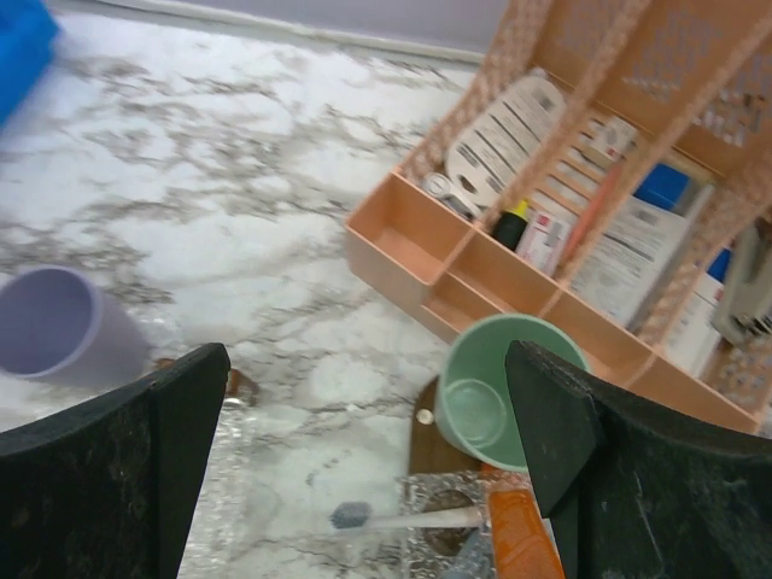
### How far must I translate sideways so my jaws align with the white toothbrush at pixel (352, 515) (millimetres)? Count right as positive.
-11

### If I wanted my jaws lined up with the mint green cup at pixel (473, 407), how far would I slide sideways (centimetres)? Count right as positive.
7.7

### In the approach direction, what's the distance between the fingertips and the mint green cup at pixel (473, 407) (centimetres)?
9.0

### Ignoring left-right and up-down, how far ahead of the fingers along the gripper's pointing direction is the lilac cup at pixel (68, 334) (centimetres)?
13.5

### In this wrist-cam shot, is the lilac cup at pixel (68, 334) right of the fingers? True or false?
False

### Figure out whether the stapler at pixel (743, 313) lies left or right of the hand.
right

